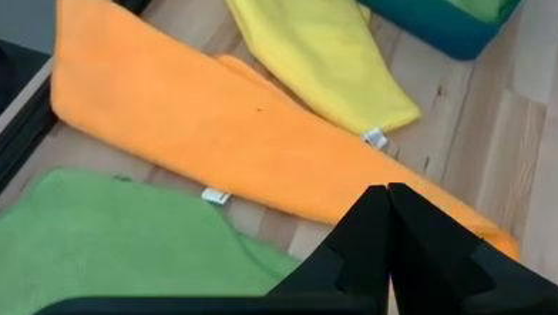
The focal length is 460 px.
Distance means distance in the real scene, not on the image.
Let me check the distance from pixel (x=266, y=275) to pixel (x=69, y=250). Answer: 5.8 in
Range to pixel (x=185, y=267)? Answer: 13.9 in
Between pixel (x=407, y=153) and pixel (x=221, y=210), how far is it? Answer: 6.5 in
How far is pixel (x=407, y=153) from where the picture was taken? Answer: 15.5 in
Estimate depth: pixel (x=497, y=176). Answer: 15.1 in
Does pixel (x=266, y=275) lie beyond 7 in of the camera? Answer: yes
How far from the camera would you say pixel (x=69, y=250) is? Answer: 14.5 in
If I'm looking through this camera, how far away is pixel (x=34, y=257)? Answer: 14.5 in
